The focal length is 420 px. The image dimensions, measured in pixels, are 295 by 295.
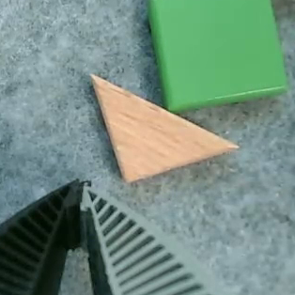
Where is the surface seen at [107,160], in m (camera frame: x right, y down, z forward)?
(-0.013, 0.004, 0.134)

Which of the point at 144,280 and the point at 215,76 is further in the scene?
the point at 215,76

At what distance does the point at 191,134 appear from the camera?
0.128 metres

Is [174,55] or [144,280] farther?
[174,55]

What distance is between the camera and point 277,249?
0.451ft

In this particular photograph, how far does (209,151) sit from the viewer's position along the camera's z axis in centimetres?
12.8

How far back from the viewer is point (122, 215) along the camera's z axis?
10.9cm

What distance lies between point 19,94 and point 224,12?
0.224ft

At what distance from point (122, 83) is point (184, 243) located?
0.054 m

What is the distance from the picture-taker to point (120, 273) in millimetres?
89

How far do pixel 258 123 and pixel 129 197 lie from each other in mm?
47

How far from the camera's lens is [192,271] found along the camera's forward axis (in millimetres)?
89

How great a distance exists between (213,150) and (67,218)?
0.155ft

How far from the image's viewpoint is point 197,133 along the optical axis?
0.420ft

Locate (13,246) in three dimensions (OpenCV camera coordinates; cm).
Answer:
(-3.1, 2.3, 9.6)

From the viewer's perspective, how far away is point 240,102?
0.138 meters
